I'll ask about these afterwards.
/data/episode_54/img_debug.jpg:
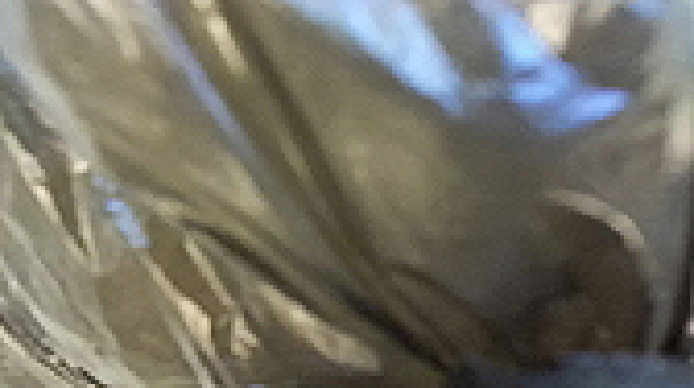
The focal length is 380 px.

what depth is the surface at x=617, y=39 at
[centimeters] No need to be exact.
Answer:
7 cm.
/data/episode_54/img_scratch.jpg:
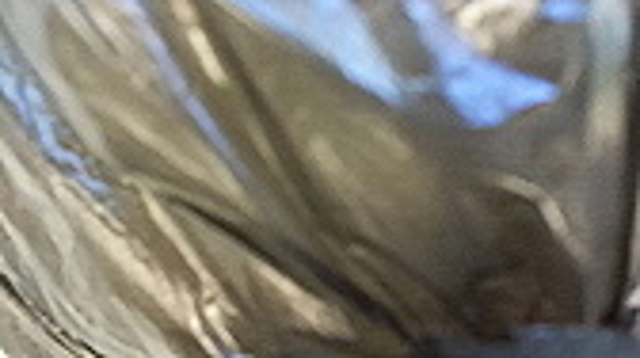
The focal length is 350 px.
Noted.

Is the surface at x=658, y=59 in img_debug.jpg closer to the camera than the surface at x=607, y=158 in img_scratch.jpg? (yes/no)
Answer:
Yes.
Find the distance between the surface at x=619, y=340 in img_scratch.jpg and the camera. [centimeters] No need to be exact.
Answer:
8 cm.
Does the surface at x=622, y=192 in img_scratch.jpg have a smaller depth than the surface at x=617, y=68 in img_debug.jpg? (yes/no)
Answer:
No.
